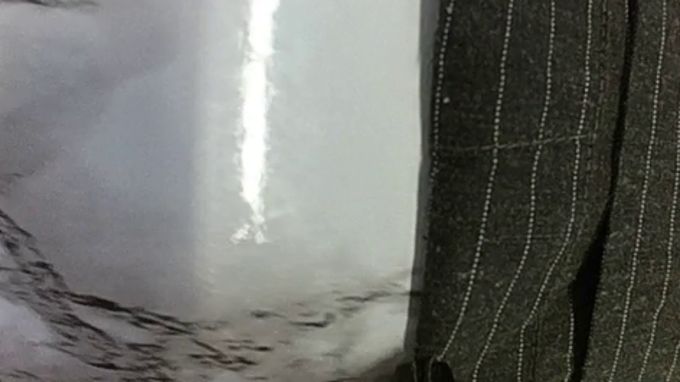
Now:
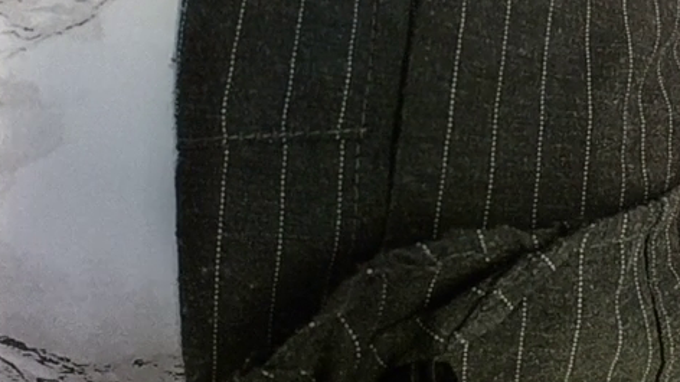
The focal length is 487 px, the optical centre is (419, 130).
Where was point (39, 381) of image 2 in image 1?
[133, 347]
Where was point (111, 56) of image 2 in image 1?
out of view
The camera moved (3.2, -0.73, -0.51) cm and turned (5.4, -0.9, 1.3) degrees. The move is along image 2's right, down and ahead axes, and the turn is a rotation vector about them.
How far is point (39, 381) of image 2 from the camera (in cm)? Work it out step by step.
Same point in image 1: (133, 347)
Lens distortion: too large to triangulate
Depth ≈ 7.1 cm
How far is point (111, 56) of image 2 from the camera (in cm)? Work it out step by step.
Same point in image 1: out of view, so can't triangulate
Depth ≈ 8.3 cm
